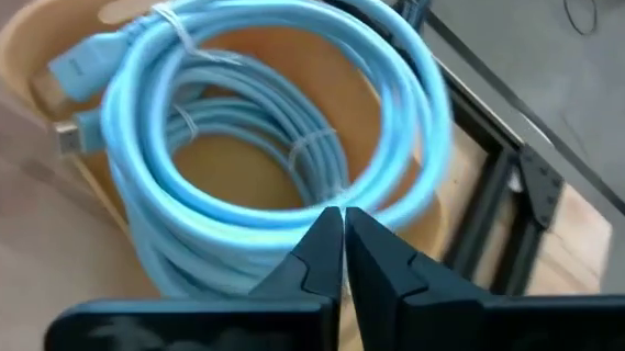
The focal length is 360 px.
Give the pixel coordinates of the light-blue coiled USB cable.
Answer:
[243,114]

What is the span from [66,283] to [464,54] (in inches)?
63.89

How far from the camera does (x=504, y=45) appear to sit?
5.260ft

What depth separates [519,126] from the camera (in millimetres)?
1530

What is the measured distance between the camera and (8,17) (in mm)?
206

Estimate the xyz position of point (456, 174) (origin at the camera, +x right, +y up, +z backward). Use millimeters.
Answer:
(126, 1, -310)

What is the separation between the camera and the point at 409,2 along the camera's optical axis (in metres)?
0.283

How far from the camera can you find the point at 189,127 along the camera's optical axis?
0.202 metres

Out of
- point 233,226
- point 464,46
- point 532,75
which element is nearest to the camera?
point 233,226

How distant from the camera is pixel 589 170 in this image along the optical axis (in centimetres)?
165.9

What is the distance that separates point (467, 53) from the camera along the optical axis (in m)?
1.503

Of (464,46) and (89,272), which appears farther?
(464,46)

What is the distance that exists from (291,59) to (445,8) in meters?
1.575

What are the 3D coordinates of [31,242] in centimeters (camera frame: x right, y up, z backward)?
(-15.0, -3.6, -19.1)

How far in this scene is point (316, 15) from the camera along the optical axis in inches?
6.17

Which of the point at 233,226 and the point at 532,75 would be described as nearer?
the point at 233,226

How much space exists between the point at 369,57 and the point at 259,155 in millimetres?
111

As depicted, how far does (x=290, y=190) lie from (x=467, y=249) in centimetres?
15.2
